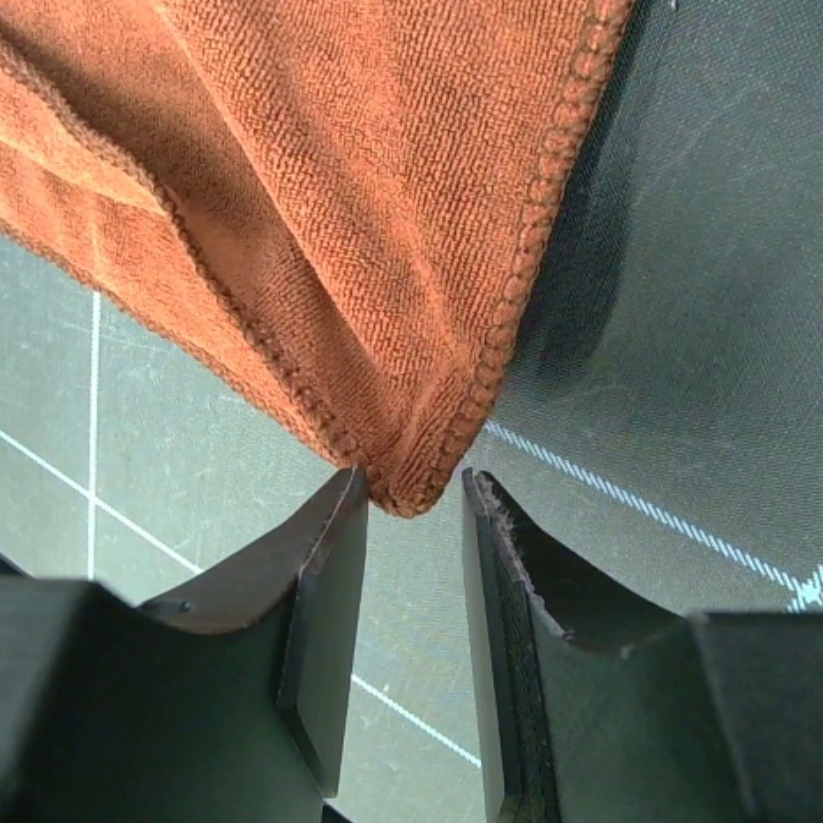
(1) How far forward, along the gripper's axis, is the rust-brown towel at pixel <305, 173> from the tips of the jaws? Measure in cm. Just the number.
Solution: 4.5
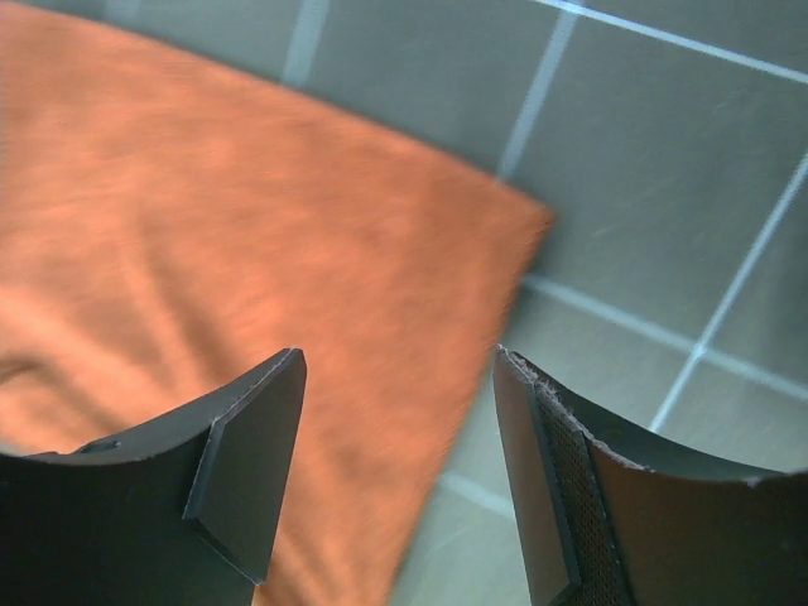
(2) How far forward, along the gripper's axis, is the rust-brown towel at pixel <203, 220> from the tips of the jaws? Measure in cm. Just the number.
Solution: 11.7
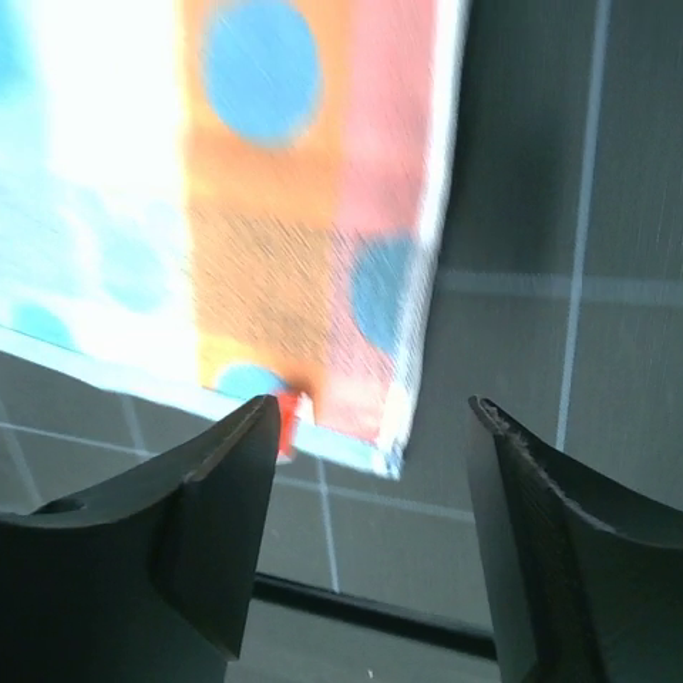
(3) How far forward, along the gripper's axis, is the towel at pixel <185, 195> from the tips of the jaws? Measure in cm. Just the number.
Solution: 10.1
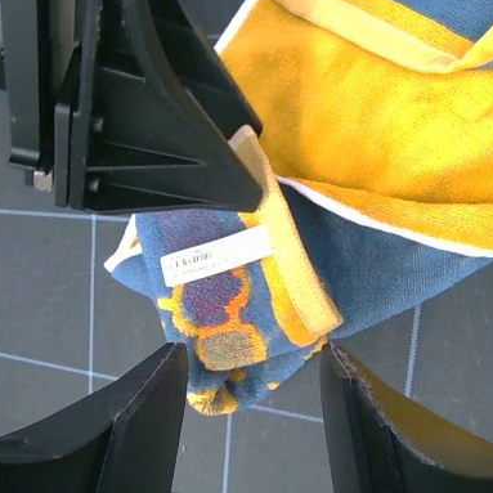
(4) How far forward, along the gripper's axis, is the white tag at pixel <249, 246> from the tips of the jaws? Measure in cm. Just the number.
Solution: 8.6
